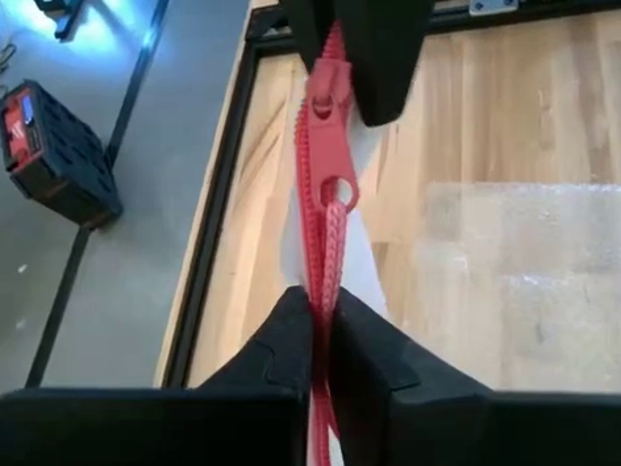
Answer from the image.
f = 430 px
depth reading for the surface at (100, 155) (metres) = 1.7
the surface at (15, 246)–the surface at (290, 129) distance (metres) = 1.6
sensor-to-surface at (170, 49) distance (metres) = 2.0
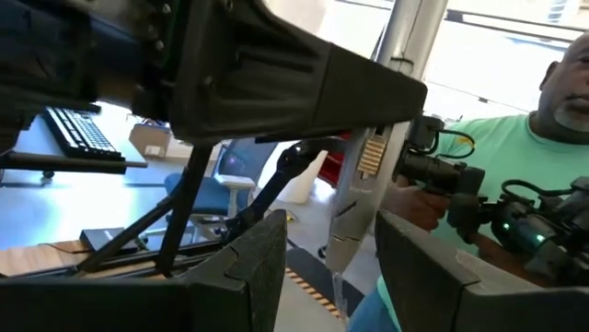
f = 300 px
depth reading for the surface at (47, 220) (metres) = 1.8
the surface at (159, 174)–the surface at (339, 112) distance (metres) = 3.2
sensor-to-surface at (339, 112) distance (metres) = 0.1
